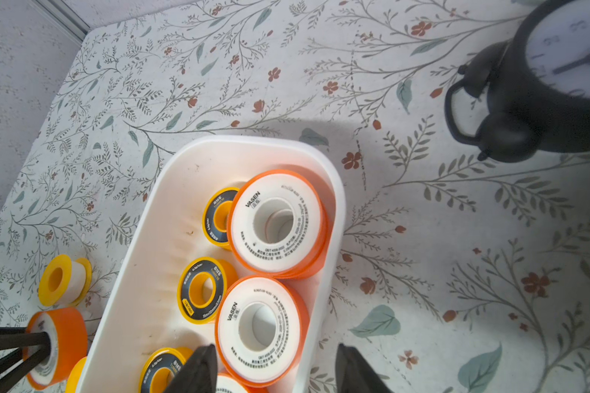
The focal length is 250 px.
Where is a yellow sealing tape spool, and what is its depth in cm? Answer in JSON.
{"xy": [62, 288], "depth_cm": 29.5}
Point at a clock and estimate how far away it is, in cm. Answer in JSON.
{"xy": [558, 77], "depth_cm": 15.2}
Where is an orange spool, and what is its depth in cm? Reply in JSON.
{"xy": [62, 322], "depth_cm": 25.9}
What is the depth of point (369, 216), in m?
0.204
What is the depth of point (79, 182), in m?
0.390
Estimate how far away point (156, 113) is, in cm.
35.9
